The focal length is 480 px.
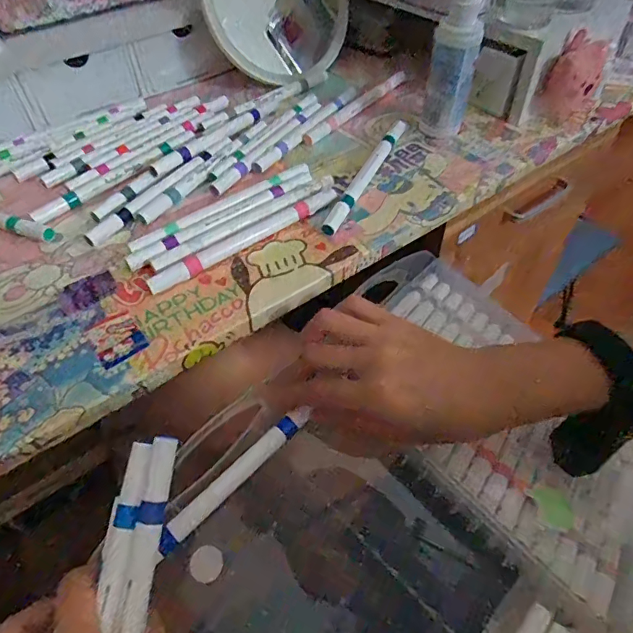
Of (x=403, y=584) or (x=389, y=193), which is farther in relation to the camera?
(x=389, y=193)

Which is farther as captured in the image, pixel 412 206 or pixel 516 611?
pixel 412 206

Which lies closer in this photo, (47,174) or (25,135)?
(47,174)

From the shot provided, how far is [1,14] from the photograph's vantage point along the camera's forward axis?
0.434m

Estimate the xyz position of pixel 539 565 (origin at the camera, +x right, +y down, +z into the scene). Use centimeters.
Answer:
(13.9, 15.4, 31.3)

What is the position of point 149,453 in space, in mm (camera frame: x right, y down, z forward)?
(-84, 68, 245)

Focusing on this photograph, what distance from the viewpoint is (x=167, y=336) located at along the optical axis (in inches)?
12.11

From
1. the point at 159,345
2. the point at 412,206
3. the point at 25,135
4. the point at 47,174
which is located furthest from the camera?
the point at 25,135

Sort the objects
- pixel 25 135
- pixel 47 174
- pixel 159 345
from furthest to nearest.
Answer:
pixel 25 135 > pixel 47 174 > pixel 159 345

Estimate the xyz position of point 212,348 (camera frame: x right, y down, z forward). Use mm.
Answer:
(-68, 20, 313)

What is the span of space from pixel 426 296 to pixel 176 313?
0.219m

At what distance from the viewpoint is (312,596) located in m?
0.310

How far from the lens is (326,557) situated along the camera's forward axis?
0.319 metres

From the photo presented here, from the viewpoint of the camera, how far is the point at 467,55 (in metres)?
0.386

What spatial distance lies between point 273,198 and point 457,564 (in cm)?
28.9

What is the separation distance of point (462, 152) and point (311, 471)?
0.307m

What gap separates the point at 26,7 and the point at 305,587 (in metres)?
0.565

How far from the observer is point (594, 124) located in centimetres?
45.4

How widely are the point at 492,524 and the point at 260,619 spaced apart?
6.11 inches

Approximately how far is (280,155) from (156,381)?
235 mm

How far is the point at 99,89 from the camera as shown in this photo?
487 mm

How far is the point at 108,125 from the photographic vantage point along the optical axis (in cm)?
46.5

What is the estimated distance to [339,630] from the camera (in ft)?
0.998
